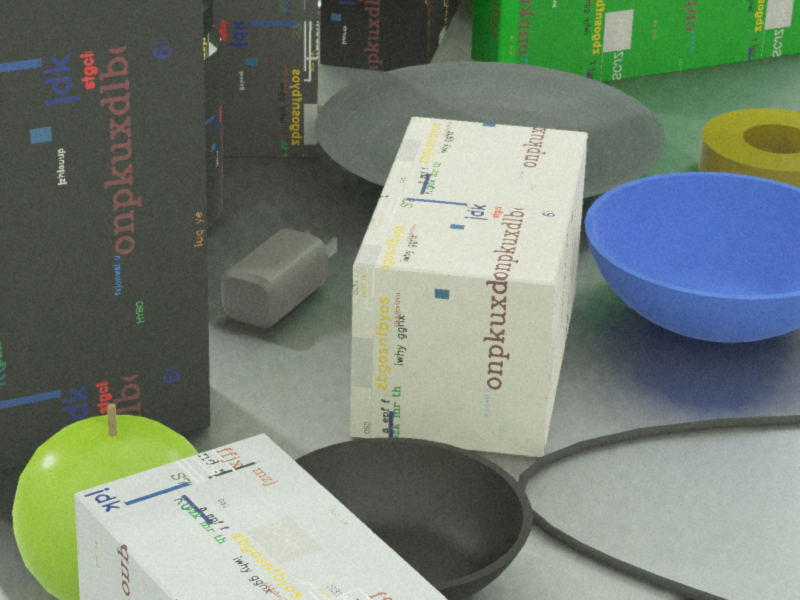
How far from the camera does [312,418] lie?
777 mm

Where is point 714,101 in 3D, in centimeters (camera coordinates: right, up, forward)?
(15.2, 9.6, 104.2)

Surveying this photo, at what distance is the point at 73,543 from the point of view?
63.9 cm

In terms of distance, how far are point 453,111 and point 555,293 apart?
0.944 feet

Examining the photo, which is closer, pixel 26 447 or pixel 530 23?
pixel 26 447

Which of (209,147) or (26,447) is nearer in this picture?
(26,447)

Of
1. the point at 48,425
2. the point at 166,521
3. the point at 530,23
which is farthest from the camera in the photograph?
the point at 530,23

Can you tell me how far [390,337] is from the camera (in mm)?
743

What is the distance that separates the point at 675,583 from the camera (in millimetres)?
688

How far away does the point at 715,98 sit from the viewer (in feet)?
3.428

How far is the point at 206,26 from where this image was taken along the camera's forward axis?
86.1 centimetres

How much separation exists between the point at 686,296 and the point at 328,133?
217mm

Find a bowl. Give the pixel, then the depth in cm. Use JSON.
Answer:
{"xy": [703, 253], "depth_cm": 88.2}

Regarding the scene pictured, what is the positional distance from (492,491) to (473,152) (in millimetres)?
162

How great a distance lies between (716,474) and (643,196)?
164 mm

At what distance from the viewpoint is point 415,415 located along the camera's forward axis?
2.483 ft

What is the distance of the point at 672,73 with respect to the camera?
1.071 m

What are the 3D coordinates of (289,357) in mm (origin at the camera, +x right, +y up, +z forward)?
(-42, -22, 815)
